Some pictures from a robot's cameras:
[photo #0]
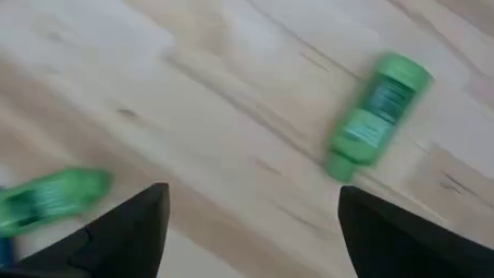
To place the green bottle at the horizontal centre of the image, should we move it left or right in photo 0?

Left.

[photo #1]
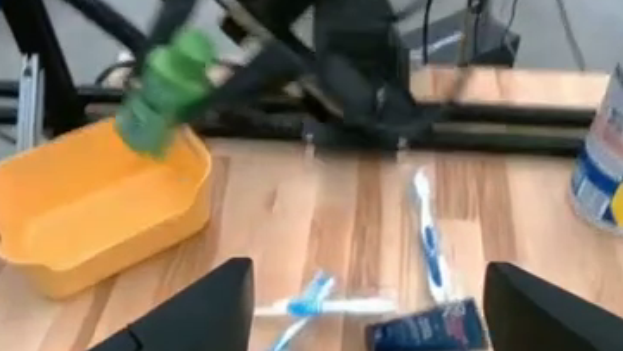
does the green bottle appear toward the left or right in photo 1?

Left.

